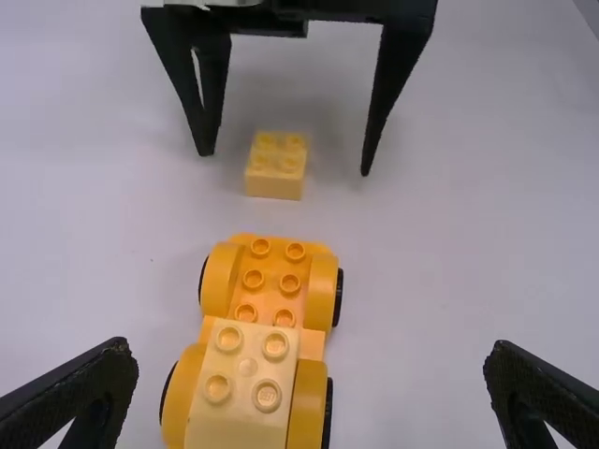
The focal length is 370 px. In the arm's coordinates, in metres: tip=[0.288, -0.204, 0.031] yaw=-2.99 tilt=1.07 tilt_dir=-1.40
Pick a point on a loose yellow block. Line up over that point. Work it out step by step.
Loose yellow block: at (276, 166)
Going straight down, the gripper lands at: (313, 391)
Gap right in the picture ≈ -0.019 m
Gap up in the picture ≈ 0.117 m
Picture right, in the arm's axes = (cos(yaw), sin(yaw)) = (cos(-2.99), sin(-2.99)) = (-0.989, -0.151)
Picture up, in the arm's axes = (-sin(yaw), cos(yaw)) = (0.151, -0.989)
Move = gap right × picture right + gap up × picture up = -0.019 × (-0.989, -0.151) + 0.117 × (0.151, -0.989) = (0.036, -0.113) m
New position = tip + move = (0.288, -0.204) + (0.036, -0.113) = (0.324, -0.317) m
Distance to move = √(0.036² + (-0.113)²) = 0.119 m
Lined up to begin with (within 0.02 m)? 0.119 ≥ 0.02, so no
